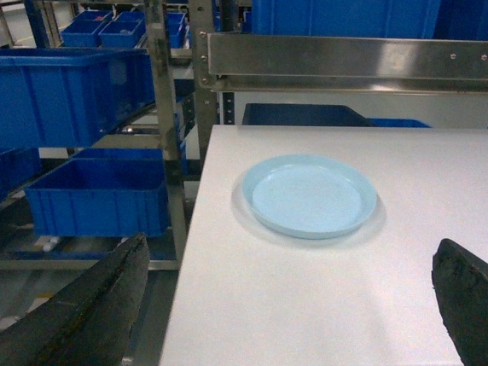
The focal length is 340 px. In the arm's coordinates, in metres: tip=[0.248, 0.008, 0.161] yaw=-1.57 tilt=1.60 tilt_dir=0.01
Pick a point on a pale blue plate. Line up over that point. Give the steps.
Pale blue plate: at (310, 196)
Going straight down, the gripper lands: below the image
Gap right in the image ≈ 0.059 m
Gap up in the image ≈ 0.329 m
Image right, in the arm's axes = (cos(yaw), sin(yaw)) = (cos(-1.57), sin(-1.57)) = (0.001, -1.000)
Image up, in the arm's axes = (-sin(yaw), cos(yaw)) = (1.000, 0.001)
Move = gap right * image right + gap up * image up = 0.059 * (0.001, -1.000) + 0.329 * (1.000, 0.001) = (0.329, -0.059) m
New position = tip + move = (0.248, 0.008) + (0.329, -0.059) = (0.577, -0.051) m
Distance to move = sqrt(0.329^2 + (-0.059)^2) = 0.334 m
Lined up before the move (within 0.02 m)? 0.334 >= 0.02, so no
